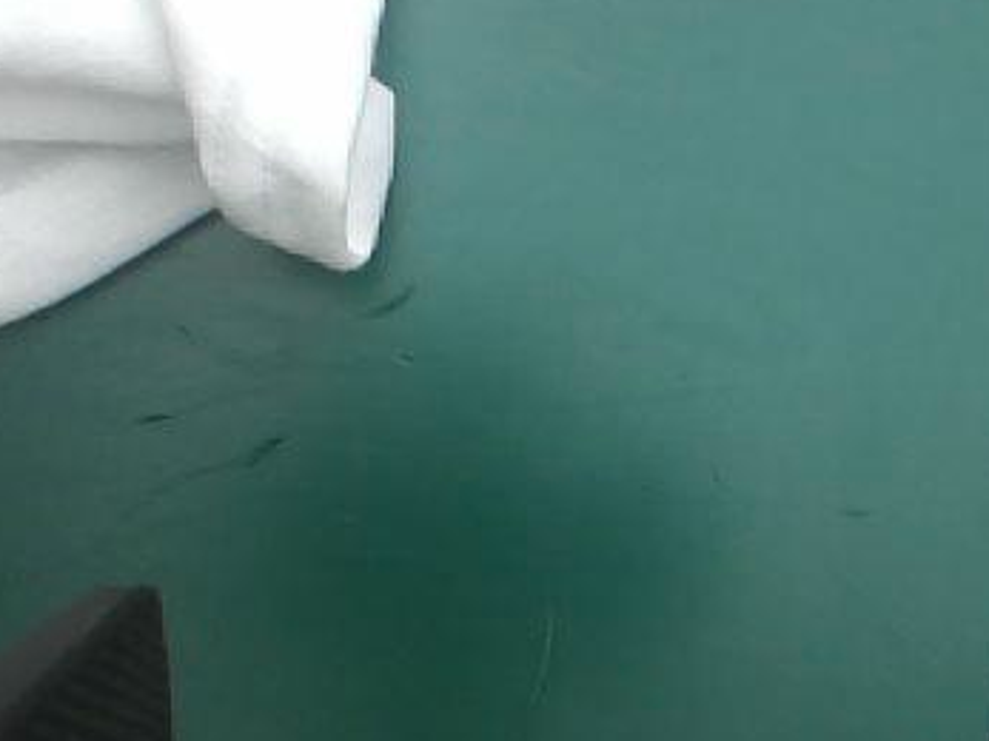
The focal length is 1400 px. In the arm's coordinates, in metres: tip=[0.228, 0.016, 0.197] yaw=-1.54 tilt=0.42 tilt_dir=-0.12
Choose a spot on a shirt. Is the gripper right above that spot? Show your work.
Shirt: pixel (277, 132)
Where the gripper would land: (528, 546)
Error right in the picture ≈ -0.043 m
Error up in the picture ≈ 0.067 m
Picture right, in the arm's axes = (cos(yaw), sin(yaw)) = (cos(-1.54), sin(-1.54)) = (0.031, -1.000)
Picture up, in the arm's axes = (-sin(yaw), cos(yaw)) = (1.000, 0.031)
Move = error right × picture right + error up × picture up = -0.043 × (0.031, -1.000) + 0.067 × (1.000, 0.031) = (0.066, 0.045) m
New position = tip + move = (0.228, 0.016) + (0.066, 0.045) = (0.294, 0.061) m
Length of the move = √(0.066² + 0.045²) = 0.080 m
Lined up (within 0.02 m)? 0.080 ≥ 0.02, so no
